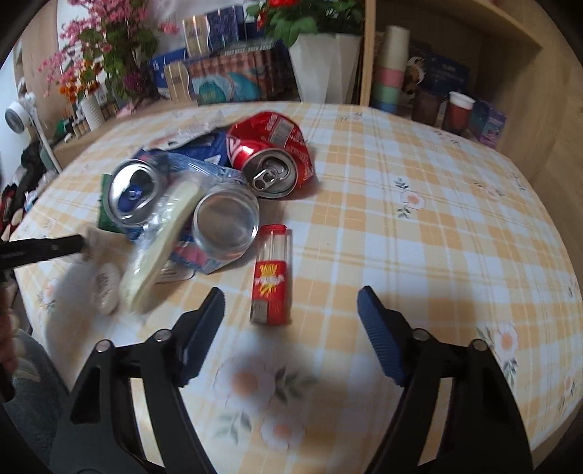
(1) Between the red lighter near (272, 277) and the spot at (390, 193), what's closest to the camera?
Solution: The red lighter near (272, 277).
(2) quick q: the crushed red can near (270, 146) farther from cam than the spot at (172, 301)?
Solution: Yes.
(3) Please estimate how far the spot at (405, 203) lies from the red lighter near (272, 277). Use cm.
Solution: 15.8cm.
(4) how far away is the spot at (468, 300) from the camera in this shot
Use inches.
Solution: 5.4in.
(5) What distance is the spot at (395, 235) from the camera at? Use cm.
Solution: 18.6cm.
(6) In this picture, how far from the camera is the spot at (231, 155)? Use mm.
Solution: 186mm.
